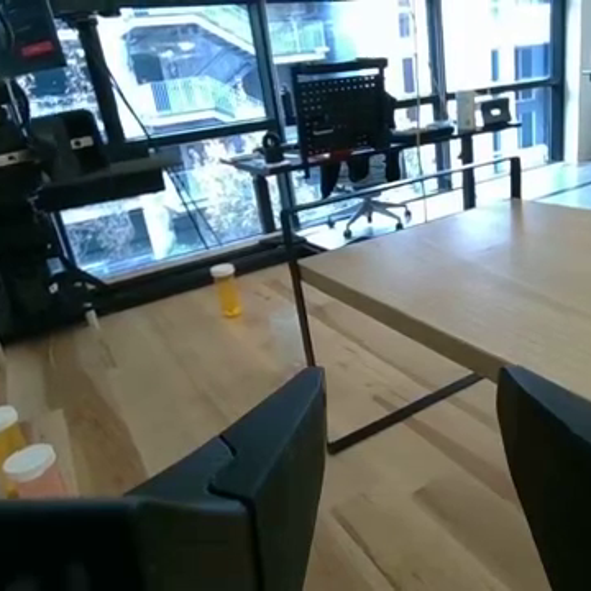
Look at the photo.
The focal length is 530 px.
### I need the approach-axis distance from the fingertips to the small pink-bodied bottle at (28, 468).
approx. 6.0 in

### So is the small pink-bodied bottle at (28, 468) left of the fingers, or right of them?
left

